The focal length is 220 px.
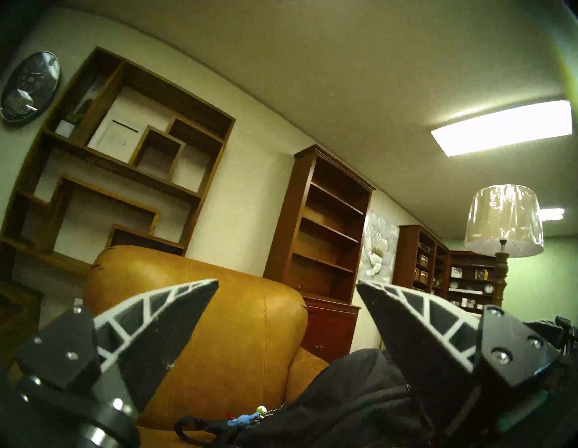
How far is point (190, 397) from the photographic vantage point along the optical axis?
0.507 meters

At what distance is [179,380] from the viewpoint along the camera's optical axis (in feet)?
1.675

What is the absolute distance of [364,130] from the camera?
2092 mm

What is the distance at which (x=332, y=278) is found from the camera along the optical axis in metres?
2.449

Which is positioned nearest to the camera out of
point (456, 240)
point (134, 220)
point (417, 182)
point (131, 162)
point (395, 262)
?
point (131, 162)

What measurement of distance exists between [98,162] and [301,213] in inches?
59.39

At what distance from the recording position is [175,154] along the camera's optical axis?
1539mm

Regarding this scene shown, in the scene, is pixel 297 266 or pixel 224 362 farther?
pixel 297 266

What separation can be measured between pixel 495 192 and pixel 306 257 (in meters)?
1.435

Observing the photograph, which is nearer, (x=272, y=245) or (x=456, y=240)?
(x=272, y=245)

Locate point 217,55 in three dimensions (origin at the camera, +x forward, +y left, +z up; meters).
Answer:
(1.618, 0.575, 1.366)

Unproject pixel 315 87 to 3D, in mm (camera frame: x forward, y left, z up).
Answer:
(1745, -234, 1130)

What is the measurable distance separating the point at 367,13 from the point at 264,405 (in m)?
1.946

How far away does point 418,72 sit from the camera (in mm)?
1346

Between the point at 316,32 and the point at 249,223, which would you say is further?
the point at 249,223

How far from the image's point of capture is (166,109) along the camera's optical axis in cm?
157.5

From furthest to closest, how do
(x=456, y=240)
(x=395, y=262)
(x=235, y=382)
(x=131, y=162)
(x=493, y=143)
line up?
1. (x=456, y=240)
2. (x=395, y=262)
3. (x=493, y=143)
4. (x=131, y=162)
5. (x=235, y=382)

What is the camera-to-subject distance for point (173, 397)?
1.588 feet

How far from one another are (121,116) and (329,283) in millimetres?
2453

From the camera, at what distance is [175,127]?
145.3cm

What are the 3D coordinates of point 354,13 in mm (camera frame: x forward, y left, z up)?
(1084, -398, 1246)

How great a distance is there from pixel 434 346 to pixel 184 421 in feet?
1.848

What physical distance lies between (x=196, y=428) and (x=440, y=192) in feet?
11.003
